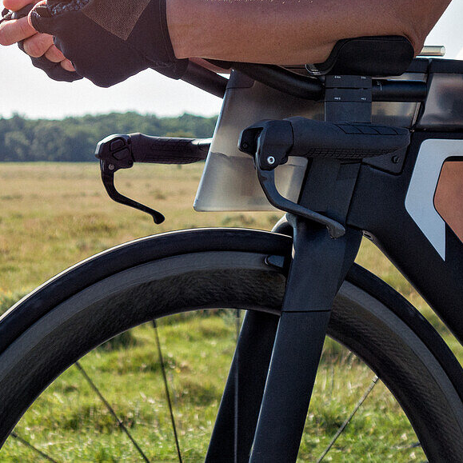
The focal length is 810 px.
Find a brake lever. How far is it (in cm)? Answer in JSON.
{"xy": [117, 161], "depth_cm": 104.8}
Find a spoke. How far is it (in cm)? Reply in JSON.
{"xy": [111, 410], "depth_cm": 90.7}
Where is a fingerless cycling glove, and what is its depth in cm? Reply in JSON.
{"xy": [109, 26], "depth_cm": 80.8}
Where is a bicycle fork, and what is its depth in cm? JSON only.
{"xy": [301, 287], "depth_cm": 85.9}
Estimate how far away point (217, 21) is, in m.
0.817
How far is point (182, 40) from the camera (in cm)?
82.0
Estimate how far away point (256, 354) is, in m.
1.022
